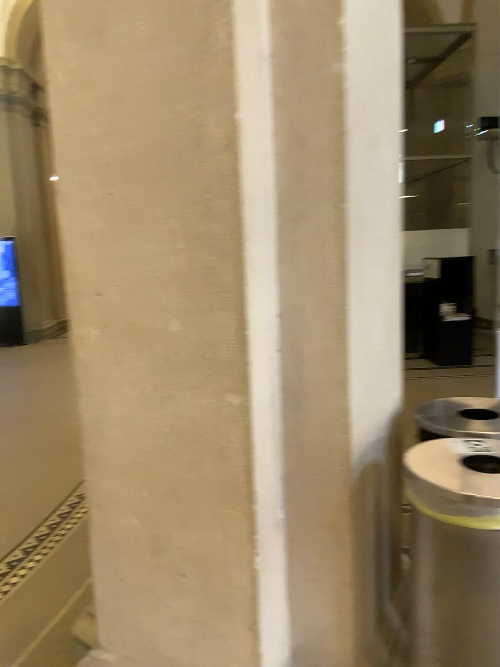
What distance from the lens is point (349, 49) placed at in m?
1.28

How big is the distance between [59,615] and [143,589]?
3.10 ft

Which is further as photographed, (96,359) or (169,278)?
(96,359)

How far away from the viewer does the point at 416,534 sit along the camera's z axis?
4.78 feet

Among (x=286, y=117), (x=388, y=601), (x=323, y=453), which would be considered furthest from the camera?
(x=388, y=601)

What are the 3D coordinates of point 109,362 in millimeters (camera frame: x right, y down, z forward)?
(-365, 79, 1426)

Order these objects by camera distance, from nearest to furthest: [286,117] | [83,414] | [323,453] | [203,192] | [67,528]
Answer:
[203,192]
[286,117]
[323,453]
[83,414]
[67,528]

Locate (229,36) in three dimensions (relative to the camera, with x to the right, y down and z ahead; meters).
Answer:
(-0.05, -0.61, 1.15)

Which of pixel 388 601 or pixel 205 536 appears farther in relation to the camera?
pixel 388 601

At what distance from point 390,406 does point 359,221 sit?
613 mm

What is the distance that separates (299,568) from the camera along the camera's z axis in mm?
1473

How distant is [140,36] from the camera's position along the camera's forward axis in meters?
1.24

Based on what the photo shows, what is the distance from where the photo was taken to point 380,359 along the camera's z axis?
61.0 inches

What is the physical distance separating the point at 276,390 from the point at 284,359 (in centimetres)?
8

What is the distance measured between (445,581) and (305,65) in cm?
129

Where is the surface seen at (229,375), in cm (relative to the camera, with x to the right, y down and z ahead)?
(-5, 10, 127)

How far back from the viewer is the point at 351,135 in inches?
51.3

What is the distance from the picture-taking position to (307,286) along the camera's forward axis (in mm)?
1345

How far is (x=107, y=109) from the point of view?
4.31ft

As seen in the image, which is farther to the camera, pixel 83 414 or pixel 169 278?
pixel 83 414

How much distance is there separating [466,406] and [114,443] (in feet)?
3.57

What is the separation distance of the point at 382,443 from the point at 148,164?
3.31ft

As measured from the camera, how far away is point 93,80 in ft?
4.33
